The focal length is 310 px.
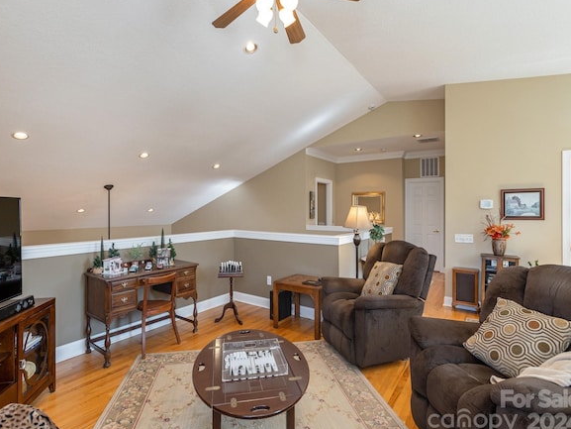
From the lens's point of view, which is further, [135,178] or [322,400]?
[135,178]

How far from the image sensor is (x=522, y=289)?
1994 mm

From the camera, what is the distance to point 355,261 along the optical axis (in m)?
4.40

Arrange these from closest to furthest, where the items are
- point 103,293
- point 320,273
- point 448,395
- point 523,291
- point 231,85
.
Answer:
point 448,395 < point 523,291 < point 103,293 < point 231,85 < point 320,273

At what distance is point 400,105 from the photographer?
534 cm

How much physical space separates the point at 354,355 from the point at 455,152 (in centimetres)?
324

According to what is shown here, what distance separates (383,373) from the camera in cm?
271

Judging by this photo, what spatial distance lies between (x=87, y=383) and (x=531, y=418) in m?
2.99

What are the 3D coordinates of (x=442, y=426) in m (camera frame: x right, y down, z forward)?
(0.82, 1.10, 1.62)

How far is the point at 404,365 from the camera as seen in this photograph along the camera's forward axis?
9.33 feet

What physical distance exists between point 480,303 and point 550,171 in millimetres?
1922

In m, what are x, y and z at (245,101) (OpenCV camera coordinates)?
(-0.49, -1.40, 3.79)

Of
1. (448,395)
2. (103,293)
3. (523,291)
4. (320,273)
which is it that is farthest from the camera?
(320,273)

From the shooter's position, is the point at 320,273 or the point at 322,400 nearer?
the point at 322,400

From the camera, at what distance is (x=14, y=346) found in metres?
2.05

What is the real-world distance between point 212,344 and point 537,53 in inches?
173

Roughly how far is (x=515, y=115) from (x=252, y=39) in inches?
140

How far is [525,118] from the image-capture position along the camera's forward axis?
13.2ft

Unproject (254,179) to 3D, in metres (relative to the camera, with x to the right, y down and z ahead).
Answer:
(-0.67, -0.76, 6.69)

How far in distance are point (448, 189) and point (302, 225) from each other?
2.73m

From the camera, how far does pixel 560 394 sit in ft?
3.91

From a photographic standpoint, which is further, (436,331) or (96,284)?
(96,284)

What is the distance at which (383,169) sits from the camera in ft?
23.2
